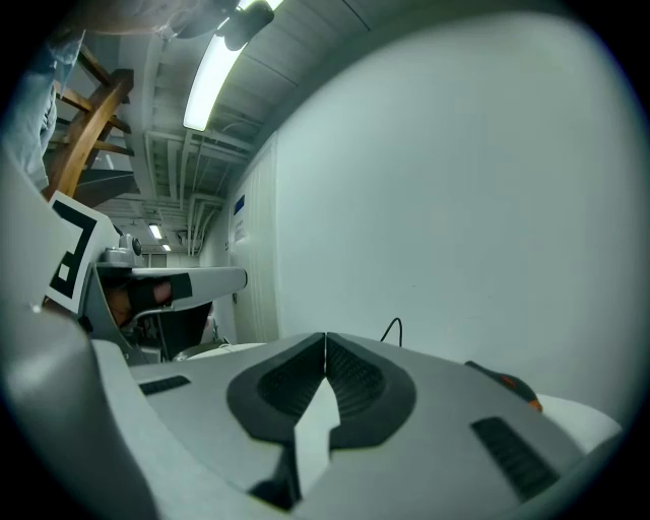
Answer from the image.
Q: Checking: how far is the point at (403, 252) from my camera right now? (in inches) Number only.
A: 14.6
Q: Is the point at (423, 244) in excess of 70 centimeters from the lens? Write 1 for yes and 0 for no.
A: 0
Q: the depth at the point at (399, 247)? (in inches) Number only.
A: 14.9
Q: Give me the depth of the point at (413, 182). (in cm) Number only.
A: 33.8
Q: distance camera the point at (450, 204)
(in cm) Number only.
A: 28.5
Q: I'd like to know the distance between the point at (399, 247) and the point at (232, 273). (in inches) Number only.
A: 14.8
